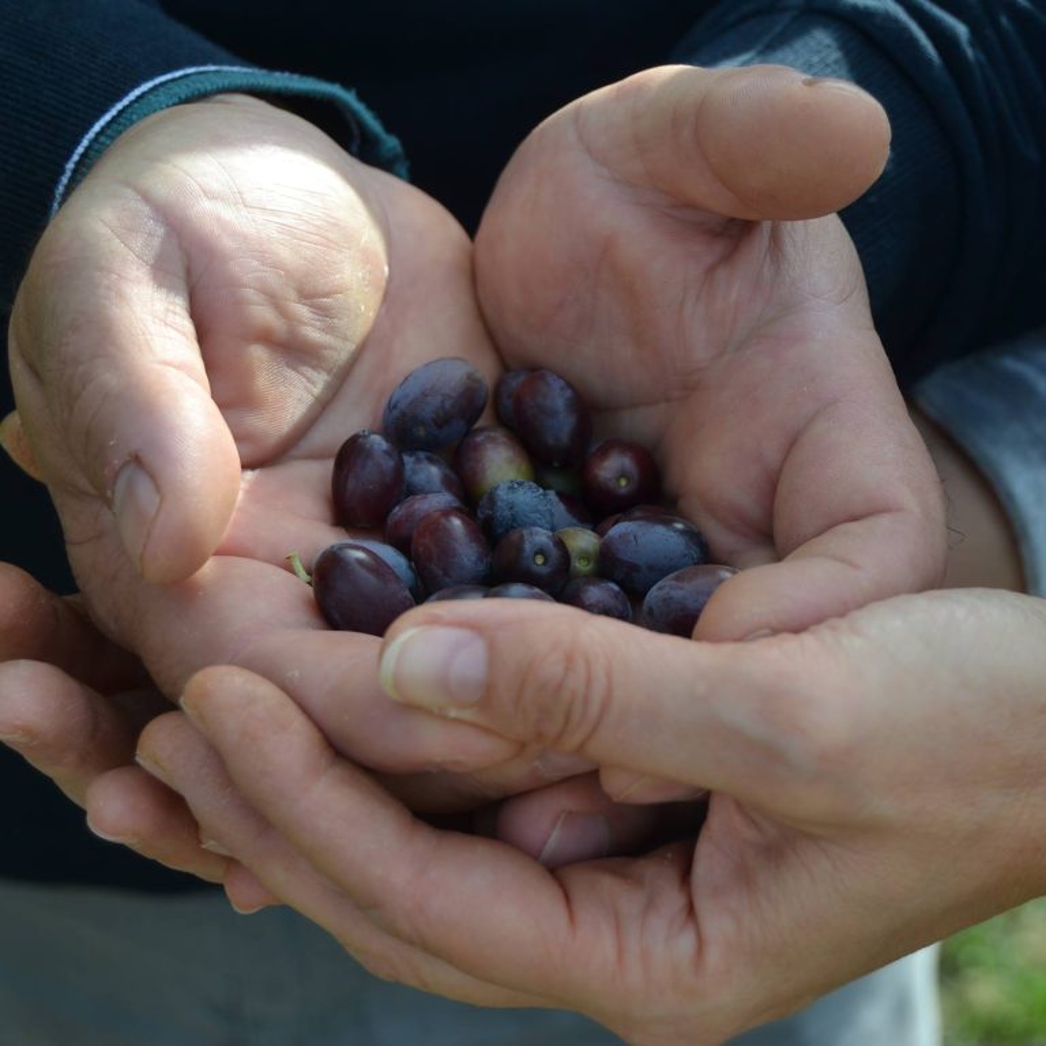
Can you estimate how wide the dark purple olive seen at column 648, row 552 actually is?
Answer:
0.011 metres
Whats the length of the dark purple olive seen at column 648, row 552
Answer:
0.018 metres
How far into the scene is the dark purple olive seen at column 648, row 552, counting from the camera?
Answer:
0.327 metres
